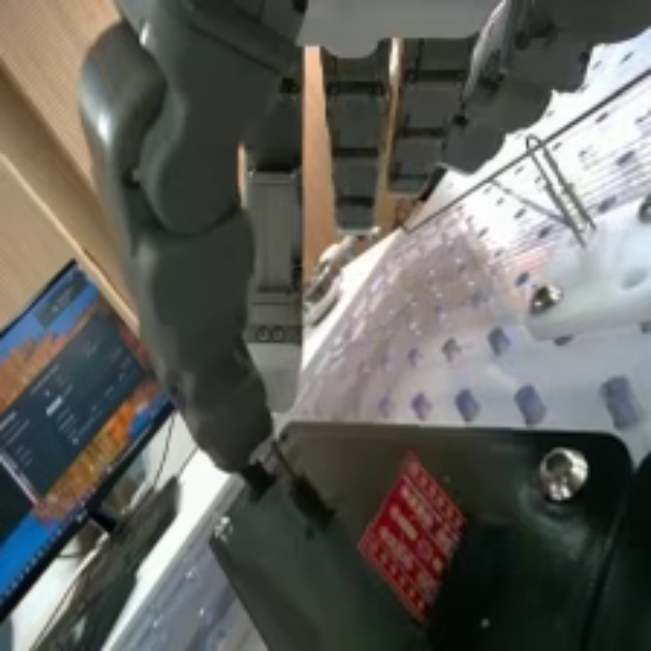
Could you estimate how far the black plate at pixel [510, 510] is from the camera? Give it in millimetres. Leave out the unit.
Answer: 87
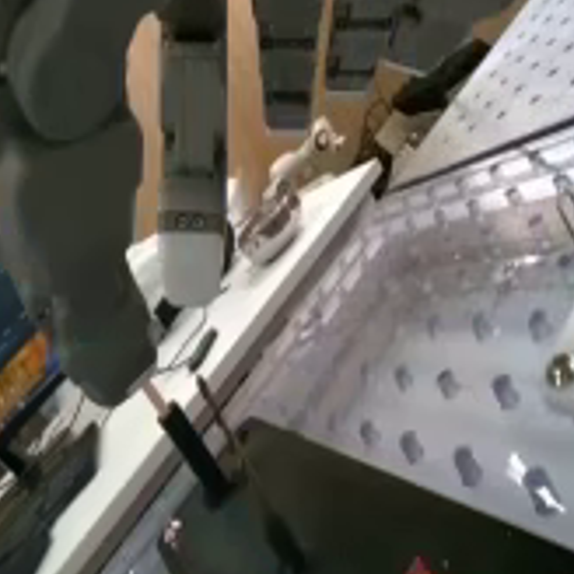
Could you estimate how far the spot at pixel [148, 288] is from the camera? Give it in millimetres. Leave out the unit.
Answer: 1000
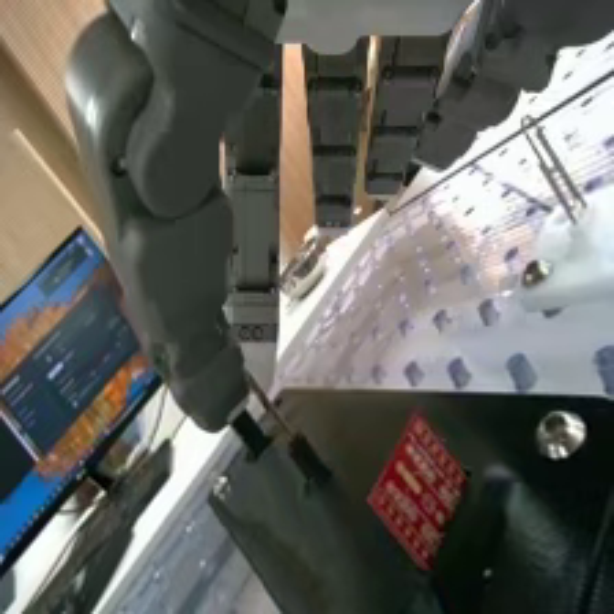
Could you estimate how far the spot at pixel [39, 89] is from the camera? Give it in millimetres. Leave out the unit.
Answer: 2214
